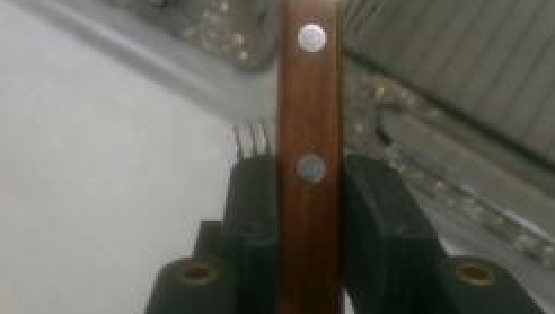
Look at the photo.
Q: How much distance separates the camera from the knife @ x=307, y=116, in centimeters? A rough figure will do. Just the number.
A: 9
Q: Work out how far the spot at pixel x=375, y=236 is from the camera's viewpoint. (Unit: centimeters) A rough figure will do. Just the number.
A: 7
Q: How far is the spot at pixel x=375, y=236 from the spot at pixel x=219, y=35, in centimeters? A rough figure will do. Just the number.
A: 14
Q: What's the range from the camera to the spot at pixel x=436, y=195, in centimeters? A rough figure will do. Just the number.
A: 19
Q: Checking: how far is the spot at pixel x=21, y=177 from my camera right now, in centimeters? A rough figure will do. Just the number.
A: 22
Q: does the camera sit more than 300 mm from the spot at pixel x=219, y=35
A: No
